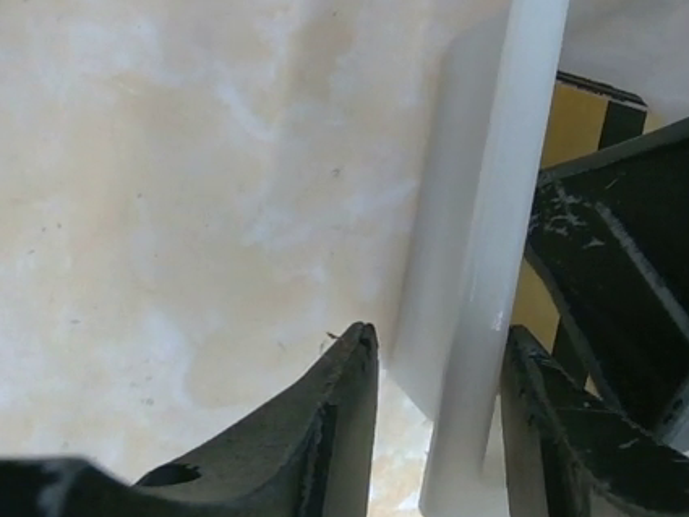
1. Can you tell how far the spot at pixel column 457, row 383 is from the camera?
0.129 meters.
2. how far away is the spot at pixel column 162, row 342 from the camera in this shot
0.197 meters.
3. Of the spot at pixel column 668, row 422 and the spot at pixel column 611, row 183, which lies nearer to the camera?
The spot at pixel column 668, row 422.
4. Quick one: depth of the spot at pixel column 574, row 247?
0.150 meters.
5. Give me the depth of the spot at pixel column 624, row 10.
0.142 meters.
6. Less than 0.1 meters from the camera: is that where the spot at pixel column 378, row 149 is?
No.
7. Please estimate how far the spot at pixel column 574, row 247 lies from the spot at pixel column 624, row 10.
0.052 meters.
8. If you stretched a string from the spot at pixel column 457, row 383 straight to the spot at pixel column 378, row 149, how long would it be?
0.091 meters.
